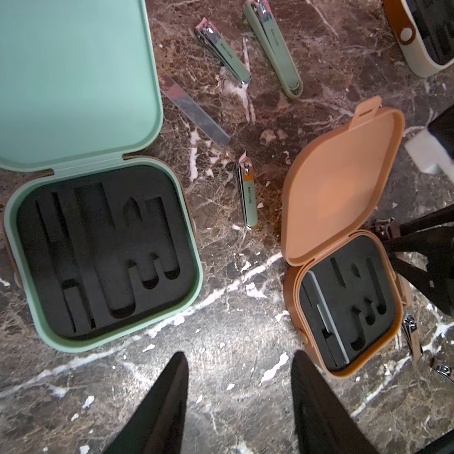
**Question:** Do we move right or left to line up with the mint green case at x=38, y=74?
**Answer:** left

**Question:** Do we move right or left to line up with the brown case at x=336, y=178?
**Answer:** right

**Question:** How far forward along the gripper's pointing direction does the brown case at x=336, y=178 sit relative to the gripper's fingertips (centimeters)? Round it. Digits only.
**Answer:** 11

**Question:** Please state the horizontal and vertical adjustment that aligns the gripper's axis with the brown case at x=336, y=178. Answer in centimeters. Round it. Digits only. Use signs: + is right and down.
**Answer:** (7, -3)

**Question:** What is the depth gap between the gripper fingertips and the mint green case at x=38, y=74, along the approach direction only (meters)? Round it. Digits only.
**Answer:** 0.09

